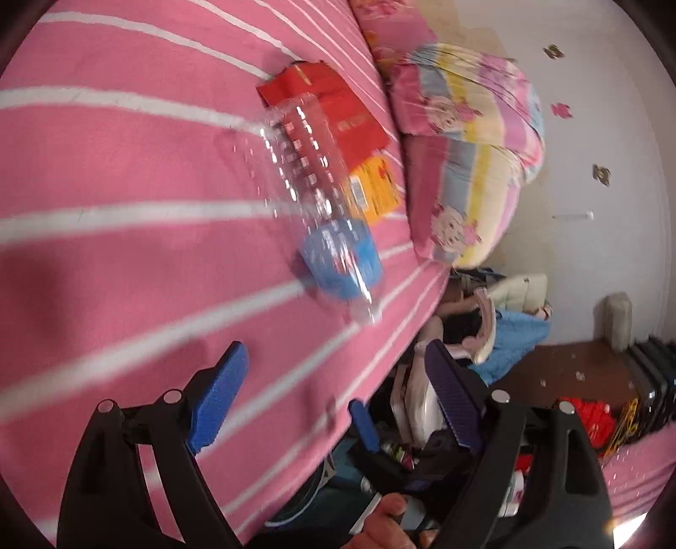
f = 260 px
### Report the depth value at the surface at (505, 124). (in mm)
419 millimetres

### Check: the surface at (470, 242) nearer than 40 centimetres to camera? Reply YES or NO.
NO

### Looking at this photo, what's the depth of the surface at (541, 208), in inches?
51.1 inches

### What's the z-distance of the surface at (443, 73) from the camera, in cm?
41.7 centimetres

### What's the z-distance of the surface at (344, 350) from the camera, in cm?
26.7 centimetres

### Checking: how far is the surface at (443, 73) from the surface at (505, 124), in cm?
18.2 centimetres

